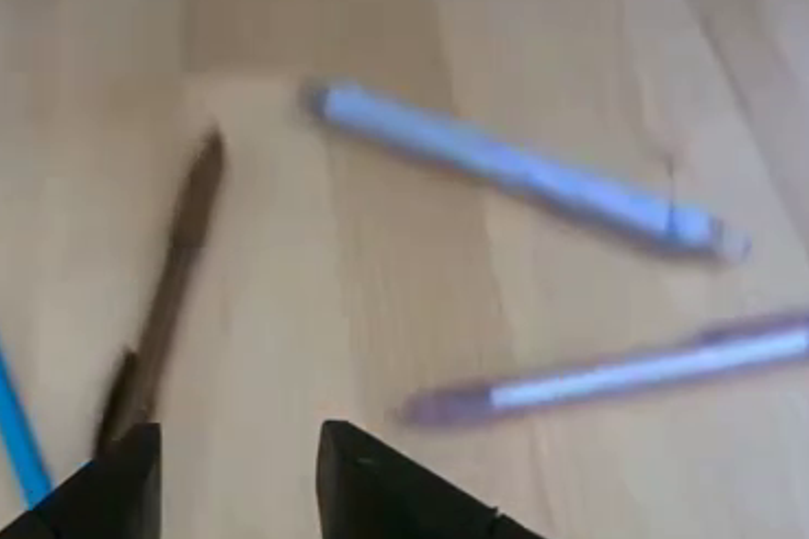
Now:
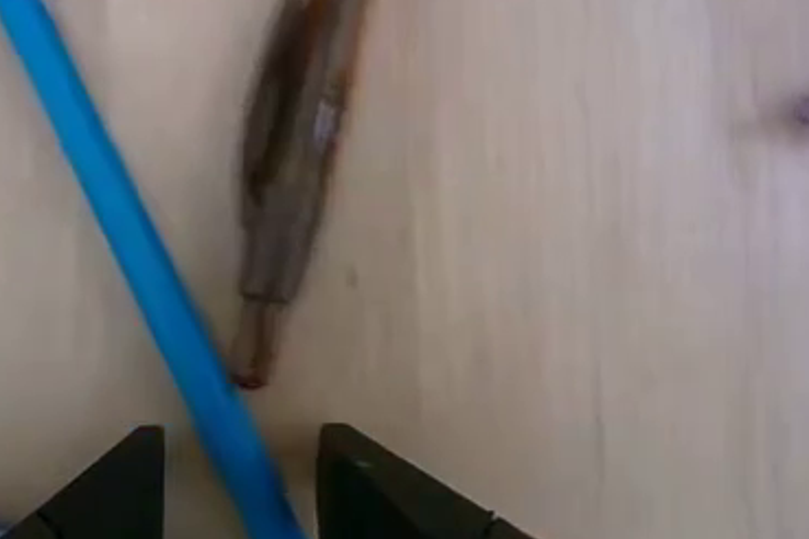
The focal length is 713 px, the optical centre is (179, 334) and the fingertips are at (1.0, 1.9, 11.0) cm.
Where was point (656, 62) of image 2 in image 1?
[327, 384]
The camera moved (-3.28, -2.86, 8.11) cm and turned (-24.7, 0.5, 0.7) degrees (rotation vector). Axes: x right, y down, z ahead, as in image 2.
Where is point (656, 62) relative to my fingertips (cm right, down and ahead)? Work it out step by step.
In image 1: (327, 384)
Lens distortion: small
Without the rotation = (327, 384) rotated by (24.7, -0.5, -0.7) degrees = (329, 63)
Shift in x = 329 - 656 = -327 px
Pixels from centre = 329 - 179 = 150 px
Depth = (focal length × move right - pixels from centre × move ahead) / shift = (713 × (-3.28) - 150 × 8.11) / (-327) = (-2338.64 - 1216.5) / (-327) = -3555.14 / (-327) = 10.9 cm
Right of the camera = (x - centre x) × depth / focal length = (656 - 179) × 10.9 / 713 = 7.3 cm
Down from the camera = (y - centre y) × depth / focal length = (62 - 334) × 10.9 / 713 = -4.2 cm
Offset = (right, down, depth) - fingertips = (7.3, -4.2, 10.9) - (1.0, 1.9, 11.0) = (6.3, -6.1, -0.1) cm
Would the fingertips close on that exact spot? no
